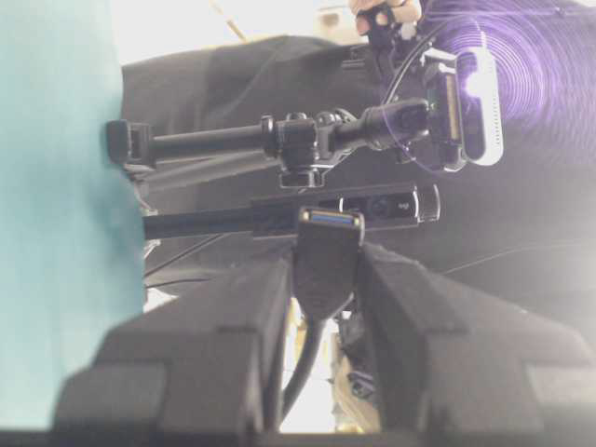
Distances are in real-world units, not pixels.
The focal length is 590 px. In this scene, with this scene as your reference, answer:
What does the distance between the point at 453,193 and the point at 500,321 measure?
726 millimetres

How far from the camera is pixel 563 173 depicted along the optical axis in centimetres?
77.3

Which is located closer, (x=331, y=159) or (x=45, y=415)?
(x=45, y=415)

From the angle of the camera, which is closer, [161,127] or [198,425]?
[198,425]

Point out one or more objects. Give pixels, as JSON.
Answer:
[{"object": "thin cable", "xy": [328, 244]}]

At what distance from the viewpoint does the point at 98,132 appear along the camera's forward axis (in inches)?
18.76

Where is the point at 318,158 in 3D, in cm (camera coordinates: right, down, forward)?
(2.9, -5.7, 54.4)

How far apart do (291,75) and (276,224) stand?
1.586ft

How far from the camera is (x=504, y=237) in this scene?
0.779 m

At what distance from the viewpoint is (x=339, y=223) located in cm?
15.5

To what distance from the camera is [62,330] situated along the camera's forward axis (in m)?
0.400

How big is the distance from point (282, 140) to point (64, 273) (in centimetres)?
22.2

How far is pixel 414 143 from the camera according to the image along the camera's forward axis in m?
0.531

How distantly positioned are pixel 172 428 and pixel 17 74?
36.2cm

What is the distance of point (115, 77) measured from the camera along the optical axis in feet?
1.699

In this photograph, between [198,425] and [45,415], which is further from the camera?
[45,415]

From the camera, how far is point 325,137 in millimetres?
550

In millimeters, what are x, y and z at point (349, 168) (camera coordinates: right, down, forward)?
(83, -70, 788)
